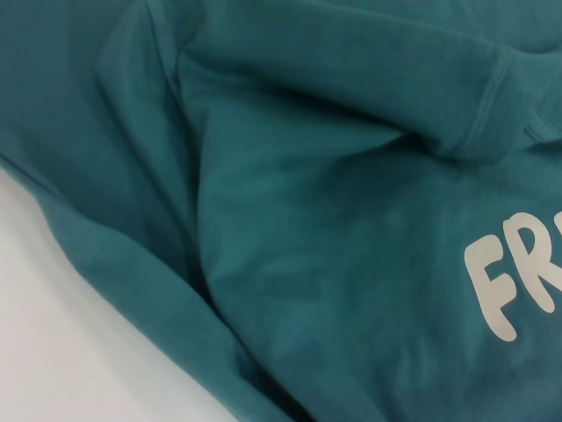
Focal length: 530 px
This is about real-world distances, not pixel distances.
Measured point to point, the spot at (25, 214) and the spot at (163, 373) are 8cm apart.
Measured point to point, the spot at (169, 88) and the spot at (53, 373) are 11cm apart.
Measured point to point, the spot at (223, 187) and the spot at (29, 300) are 8cm apart.
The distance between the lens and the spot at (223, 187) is 20cm.
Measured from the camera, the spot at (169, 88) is 21cm away.
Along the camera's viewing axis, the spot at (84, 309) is 21cm out.
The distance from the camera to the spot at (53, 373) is 20cm.
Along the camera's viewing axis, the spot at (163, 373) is 21cm out.
